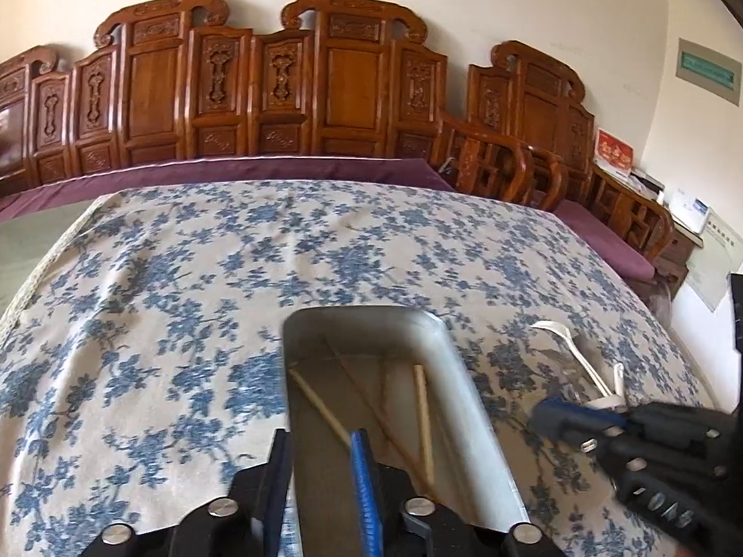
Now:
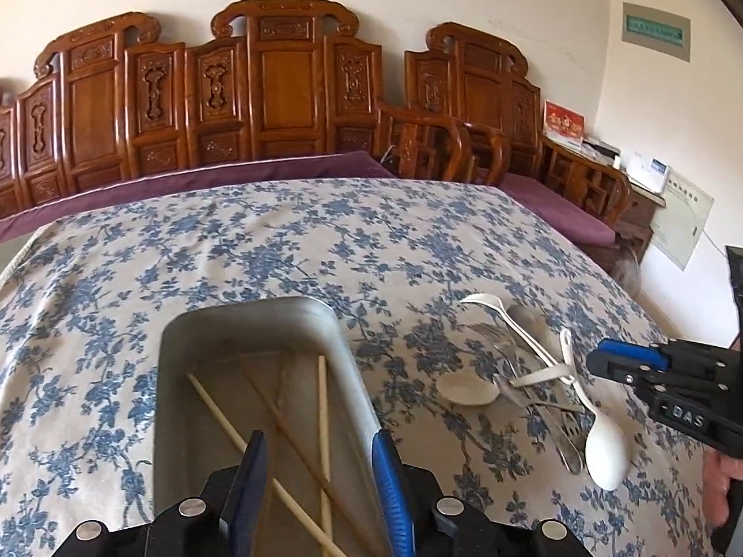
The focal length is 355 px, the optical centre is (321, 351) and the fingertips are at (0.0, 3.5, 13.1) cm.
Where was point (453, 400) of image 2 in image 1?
[529, 418]
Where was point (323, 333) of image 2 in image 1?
[426, 344]
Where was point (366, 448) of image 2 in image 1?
[466, 456]
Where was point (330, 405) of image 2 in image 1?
[430, 413]
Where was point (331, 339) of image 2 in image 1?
[435, 351]
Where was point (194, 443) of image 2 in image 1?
[302, 442]
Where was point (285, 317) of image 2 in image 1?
[393, 324]
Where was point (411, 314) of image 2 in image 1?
[492, 334]
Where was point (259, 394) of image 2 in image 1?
[362, 397]
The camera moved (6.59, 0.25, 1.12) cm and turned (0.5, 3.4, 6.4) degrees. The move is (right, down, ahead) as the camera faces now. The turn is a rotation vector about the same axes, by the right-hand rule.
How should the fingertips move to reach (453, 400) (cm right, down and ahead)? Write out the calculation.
Match in image 1: (529, 418)
Lens distortion: too large to triangulate
Depth by eye ≈ 26.5 cm
Right of the camera ≈ 10.4 cm
Down from the camera ≈ 3.8 cm
Offset = (right, down, depth) - fingertips = (10.4, 3.8, 26.5) - (0.0, 3.5, 13.1) = (10.4, 0.3, 13.4) cm
Is that point where the fingertips would close? no
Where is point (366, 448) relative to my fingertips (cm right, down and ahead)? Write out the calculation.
Match in image 1: (466, 456)
Lens distortion: too large to triangulate
Depth by eye ≈ 22.4 cm
Right of the camera ≈ 2.9 cm
Down from the camera ≈ 6.3 cm
Offset = (right, down, depth) - fingertips = (2.9, 6.3, 22.4) - (0.0, 3.5, 13.1) = (2.9, 2.8, 9.3) cm
Is that point where the fingertips would close? no
